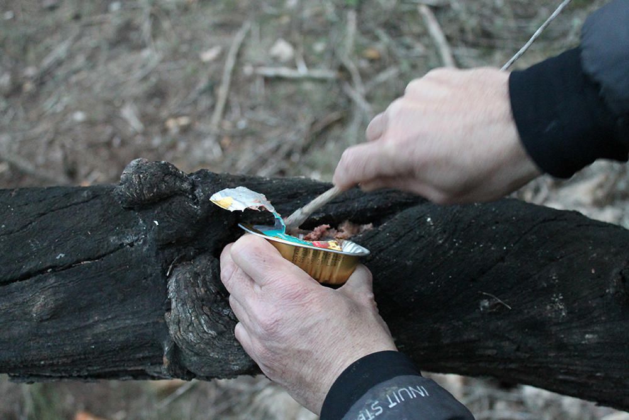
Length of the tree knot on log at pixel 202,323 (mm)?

70 mm

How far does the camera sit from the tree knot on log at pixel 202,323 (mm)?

494 mm

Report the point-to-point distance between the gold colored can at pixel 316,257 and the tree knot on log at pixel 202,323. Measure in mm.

83 mm

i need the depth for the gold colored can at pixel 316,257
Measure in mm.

466 mm

